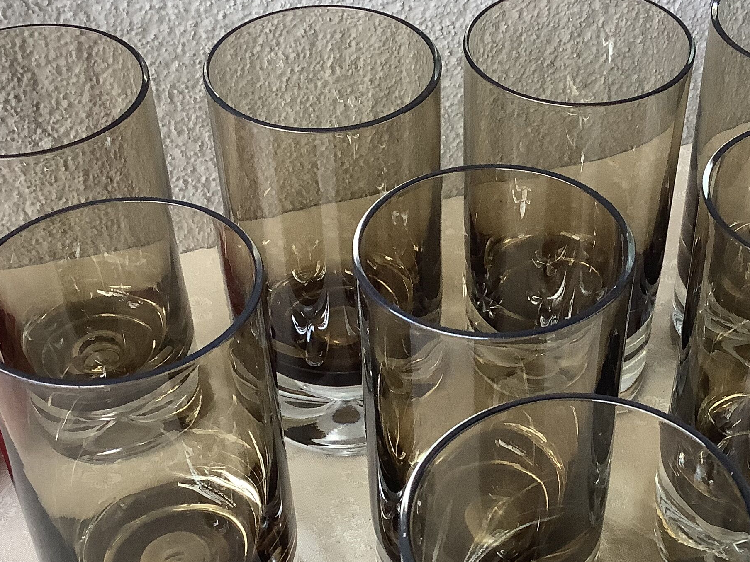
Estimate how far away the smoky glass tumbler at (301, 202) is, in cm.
41.0
